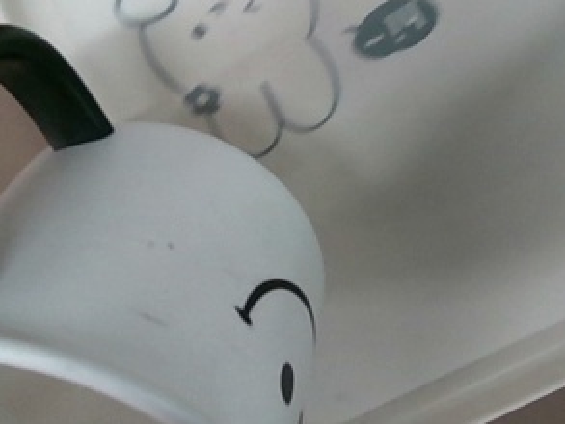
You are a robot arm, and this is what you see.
Quick one: depth of the spot at [484, 336], in centimeters? Roughly is fine. Just the number.
=> 27
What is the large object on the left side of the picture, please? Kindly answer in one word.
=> Mug
need distance the spot at [540, 93] to the cup near [72, 342]
(Unit: centimeters) Roughly is fine. Just the number.
=> 18
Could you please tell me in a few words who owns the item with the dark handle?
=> Sorry, the photo can't tell.
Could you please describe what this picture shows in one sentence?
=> A white mug with a black handle and a black cartoon face sits tilted or upside down on a pale surface printed with a grey cartoon drawing.
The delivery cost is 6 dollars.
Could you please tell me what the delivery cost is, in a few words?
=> It is 6 dollars.
From the camera's point of view, is the cup near [72, 342] more than 30 cm away? Reply YES or NO.
=> NO.
Of the two, the spot at [540, 93] and the spot at [91, 367], which one is farther back?
=> spot at [540, 93]
